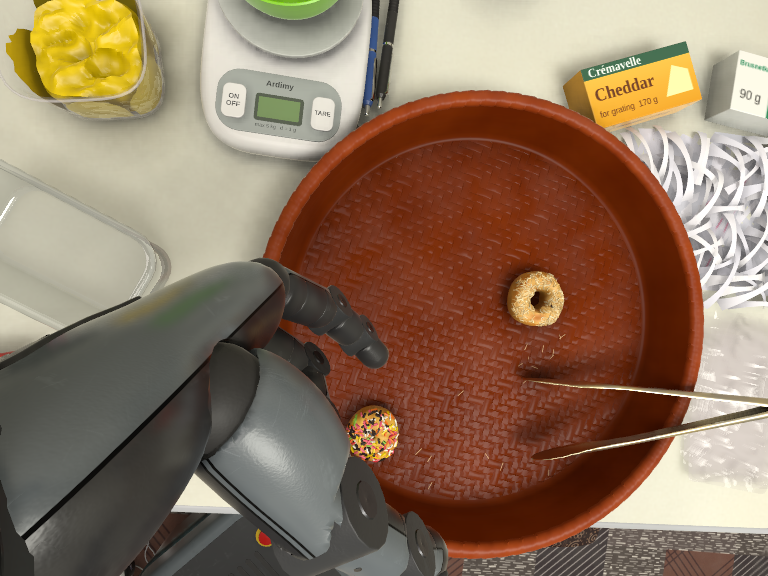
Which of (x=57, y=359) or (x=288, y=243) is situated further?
(x=288, y=243)

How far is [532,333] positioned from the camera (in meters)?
0.385

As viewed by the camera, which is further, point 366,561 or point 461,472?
point 461,472

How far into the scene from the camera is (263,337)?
107 millimetres

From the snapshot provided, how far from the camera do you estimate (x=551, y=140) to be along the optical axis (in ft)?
1.209

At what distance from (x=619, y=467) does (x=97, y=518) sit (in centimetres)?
42.9

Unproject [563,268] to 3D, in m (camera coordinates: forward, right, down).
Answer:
(0.389, 0.180, -0.020)

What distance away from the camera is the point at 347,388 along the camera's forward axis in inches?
14.32

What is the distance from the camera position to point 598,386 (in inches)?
13.94

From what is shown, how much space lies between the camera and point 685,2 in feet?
1.336

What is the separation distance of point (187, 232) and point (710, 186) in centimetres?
51.7

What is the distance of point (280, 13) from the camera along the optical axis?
11.64 inches

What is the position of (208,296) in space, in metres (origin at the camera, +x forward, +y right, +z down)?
(0.092, -0.042, 0.002)

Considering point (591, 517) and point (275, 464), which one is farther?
point (591, 517)

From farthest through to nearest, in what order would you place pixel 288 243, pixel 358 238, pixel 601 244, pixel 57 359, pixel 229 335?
1. pixel 601 244
2. pixel 358 238
3. pixel 288 243
4. pixel 229 335
5. pixel 57 359

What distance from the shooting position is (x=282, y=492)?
0.082m

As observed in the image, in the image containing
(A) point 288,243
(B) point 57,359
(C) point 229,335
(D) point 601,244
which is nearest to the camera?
(B) point 57,359

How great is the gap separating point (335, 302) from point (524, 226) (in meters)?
0.276

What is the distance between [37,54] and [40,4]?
43 millimetres

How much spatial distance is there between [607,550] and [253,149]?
1.468 meters

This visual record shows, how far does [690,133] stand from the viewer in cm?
40.8

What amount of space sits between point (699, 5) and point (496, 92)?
280 millimetres

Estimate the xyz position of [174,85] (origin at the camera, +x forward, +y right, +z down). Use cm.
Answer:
(34.8, -18.8, -18.2)
